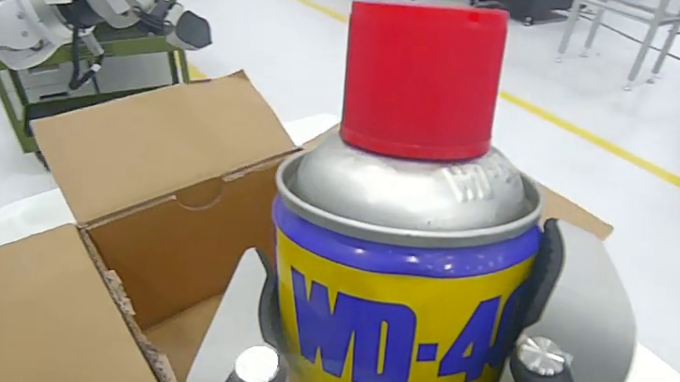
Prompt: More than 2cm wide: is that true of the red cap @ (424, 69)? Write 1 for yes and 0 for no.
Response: 1

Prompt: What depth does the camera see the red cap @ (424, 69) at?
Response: 8.2cm

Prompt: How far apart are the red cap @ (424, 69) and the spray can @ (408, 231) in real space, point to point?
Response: 3.0cm

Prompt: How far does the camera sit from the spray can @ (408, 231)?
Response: 8.2cm

